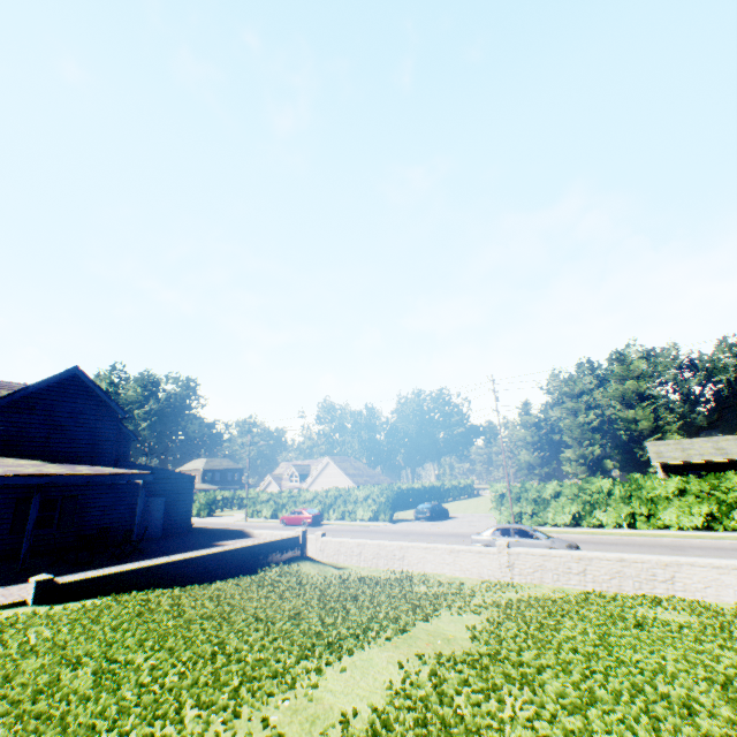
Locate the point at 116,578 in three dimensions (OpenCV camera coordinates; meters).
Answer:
(-7.90, 6.60, 11.57)

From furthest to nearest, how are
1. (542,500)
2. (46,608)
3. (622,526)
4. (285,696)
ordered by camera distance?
(542,500), (622,526), (46,608), (285,696)

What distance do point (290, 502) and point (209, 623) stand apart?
37.4 metres

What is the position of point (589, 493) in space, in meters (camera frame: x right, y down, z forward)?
(16.28, 9.22, 27.20)

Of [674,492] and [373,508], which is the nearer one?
[674,492]

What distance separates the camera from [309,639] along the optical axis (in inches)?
275

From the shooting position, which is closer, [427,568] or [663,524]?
[427,568]

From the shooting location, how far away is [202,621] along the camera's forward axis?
318 inches

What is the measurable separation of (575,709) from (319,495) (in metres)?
38.1

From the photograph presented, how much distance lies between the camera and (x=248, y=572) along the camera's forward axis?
1525 centimetres

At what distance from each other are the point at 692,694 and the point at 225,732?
21.1 ft

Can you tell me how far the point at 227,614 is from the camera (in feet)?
28.6

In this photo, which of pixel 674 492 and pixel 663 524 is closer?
pixel 674 492

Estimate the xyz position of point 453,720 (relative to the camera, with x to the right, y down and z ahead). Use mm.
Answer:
(1038, 4315, 4520)

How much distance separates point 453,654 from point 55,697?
6.19 meters

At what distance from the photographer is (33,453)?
1814cm

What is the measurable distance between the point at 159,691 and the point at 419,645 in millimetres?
4439

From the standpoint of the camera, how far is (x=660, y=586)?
12008 millimetres

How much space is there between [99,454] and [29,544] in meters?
6.98

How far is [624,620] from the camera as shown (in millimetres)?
9102

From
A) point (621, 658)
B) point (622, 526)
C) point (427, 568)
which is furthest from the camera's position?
point (622, 526)

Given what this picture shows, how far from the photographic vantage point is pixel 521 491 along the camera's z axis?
2909 cm

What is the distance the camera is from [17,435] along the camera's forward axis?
17781mm
